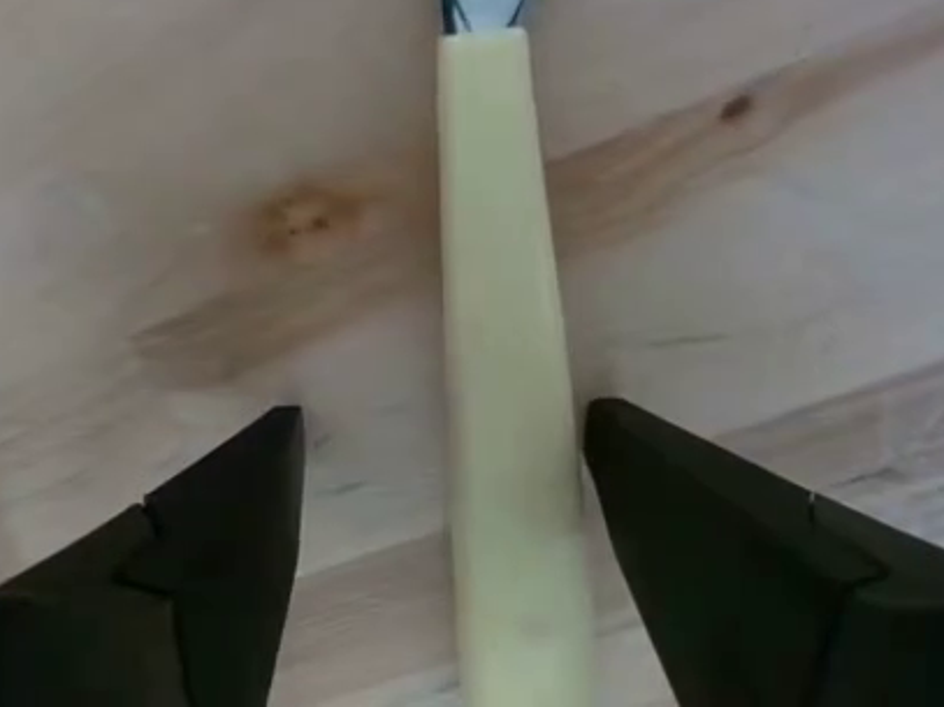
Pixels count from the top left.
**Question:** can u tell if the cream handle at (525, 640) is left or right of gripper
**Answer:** Right, that's it.

